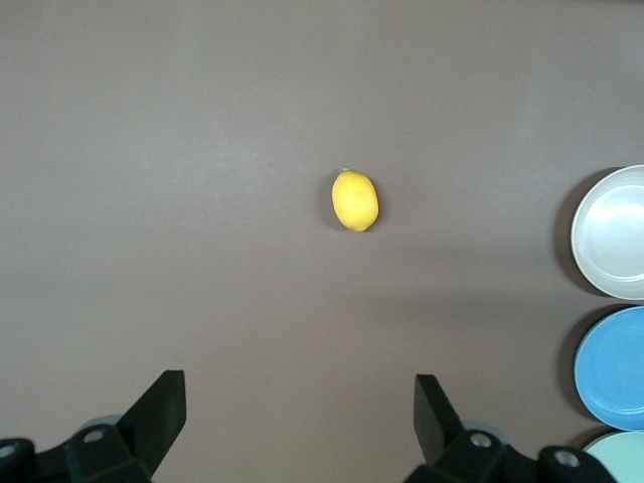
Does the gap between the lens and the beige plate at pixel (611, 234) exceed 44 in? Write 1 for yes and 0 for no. 0
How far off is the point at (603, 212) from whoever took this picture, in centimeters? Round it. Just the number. 58
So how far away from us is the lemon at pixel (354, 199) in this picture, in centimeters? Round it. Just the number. 54
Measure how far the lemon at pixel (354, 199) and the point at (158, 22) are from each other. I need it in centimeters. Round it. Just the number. 40
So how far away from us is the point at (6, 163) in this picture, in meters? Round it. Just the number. 0.60
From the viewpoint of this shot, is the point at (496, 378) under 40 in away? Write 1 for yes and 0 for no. 1
